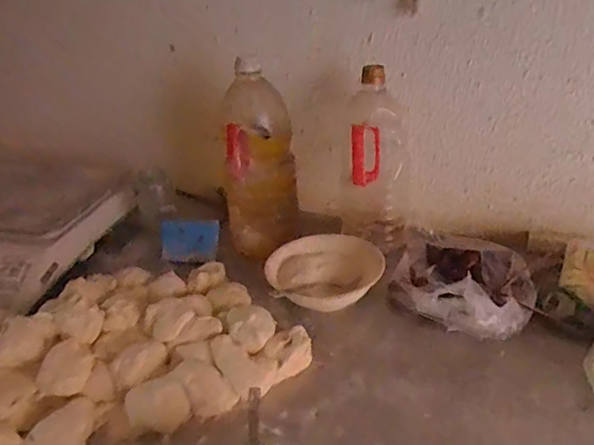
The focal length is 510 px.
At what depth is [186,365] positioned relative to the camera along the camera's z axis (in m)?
0.611

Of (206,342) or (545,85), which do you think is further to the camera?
(545,85)

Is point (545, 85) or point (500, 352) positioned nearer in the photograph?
point (500, 352)

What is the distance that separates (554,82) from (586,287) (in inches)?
11.62

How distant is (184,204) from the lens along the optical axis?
3.175 feet

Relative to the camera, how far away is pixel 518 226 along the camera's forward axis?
843 millimetres

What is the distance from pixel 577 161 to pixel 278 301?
49.5cm

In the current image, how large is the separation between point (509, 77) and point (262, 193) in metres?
0.413

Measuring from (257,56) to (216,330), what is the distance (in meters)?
0.523

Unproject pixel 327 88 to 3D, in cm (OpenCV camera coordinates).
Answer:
(5.3, -23.6, 90.2)

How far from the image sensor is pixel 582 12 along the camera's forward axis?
688 mm

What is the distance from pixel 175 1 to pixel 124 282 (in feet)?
1.614

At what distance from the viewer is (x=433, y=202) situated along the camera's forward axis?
0.877 m

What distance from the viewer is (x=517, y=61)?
749 mm

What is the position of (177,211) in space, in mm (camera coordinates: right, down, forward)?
(-223, -21, 957)

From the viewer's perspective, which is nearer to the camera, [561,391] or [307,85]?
[561,391]

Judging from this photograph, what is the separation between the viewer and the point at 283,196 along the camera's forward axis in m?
0.848

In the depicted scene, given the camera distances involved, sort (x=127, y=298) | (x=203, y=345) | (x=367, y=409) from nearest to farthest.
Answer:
(x=367, y=409), (x=203, y=345), (x=127, y=298)

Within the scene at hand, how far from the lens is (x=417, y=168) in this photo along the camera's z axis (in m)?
0.869

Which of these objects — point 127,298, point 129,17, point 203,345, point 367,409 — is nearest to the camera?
point 367,409

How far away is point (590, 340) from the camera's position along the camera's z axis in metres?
0.617

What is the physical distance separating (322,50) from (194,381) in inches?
22.81

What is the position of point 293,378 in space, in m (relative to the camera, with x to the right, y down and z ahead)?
(-0.005, 0.186, 0.614)
